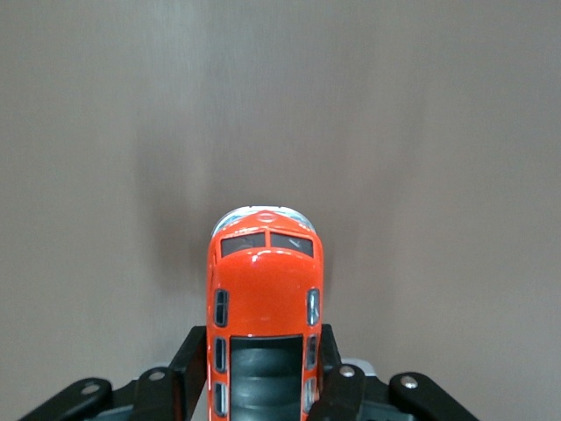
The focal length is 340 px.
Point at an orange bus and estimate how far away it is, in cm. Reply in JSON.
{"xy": [266, 252], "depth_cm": 12.0}
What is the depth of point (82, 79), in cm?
15.8
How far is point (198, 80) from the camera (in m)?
0.163
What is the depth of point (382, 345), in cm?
18.9
